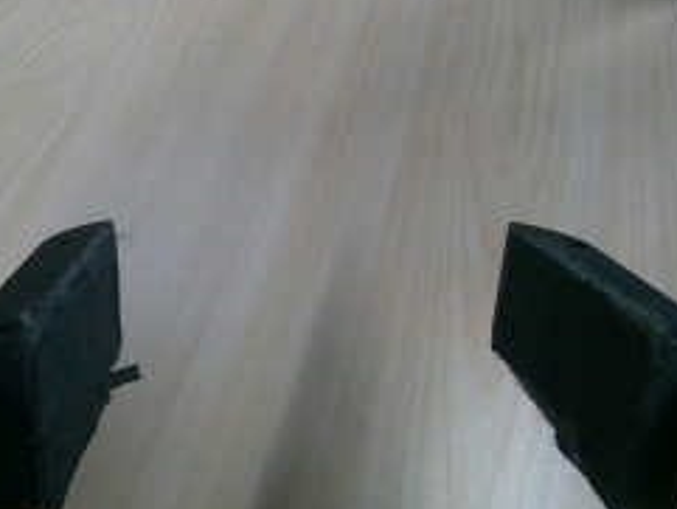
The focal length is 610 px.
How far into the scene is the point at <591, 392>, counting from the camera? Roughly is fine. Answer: 0.09 m
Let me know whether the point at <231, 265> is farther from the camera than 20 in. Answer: no
